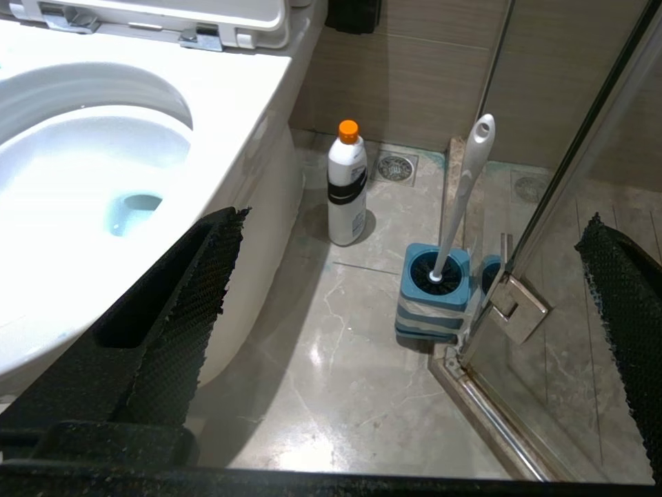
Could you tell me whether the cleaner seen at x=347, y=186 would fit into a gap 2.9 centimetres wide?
no
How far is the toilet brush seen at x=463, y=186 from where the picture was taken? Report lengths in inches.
19.6 inches
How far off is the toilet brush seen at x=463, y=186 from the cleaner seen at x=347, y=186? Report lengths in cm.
29.2 centimetres
